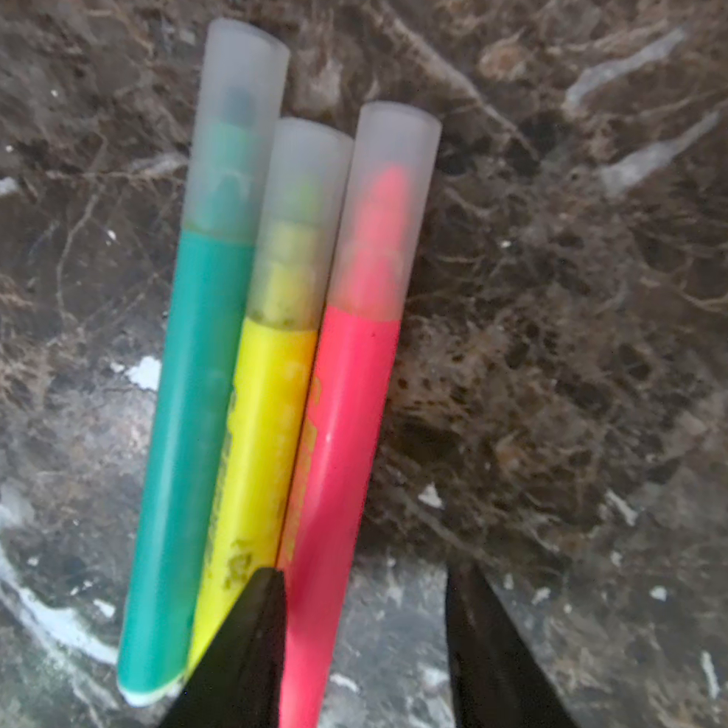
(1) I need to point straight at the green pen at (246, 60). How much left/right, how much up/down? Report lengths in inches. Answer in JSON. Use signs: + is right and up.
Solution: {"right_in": -0.9, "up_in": 3.4}
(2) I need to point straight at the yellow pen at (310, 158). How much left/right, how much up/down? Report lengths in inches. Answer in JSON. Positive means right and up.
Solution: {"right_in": -0.4, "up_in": 2.8}
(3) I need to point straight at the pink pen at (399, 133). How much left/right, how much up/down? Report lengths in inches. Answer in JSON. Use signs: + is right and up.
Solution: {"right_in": 0.2, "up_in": 2.9}
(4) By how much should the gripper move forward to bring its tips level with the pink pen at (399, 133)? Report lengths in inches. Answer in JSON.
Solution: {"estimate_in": 1.2}
